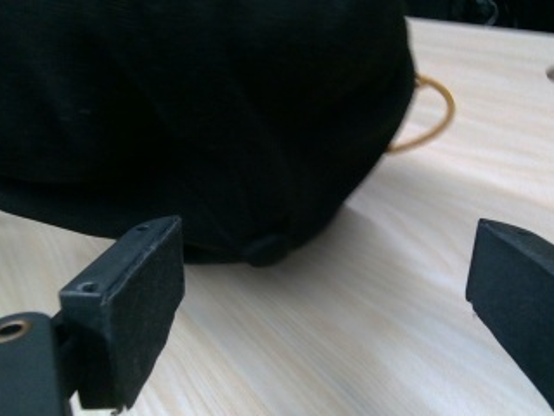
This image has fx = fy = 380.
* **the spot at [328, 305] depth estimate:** 0.227 m.
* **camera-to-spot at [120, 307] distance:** 0.067 m.
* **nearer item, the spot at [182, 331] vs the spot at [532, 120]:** The spot at [182, 331].
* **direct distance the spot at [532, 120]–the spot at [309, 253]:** 0.225 m.
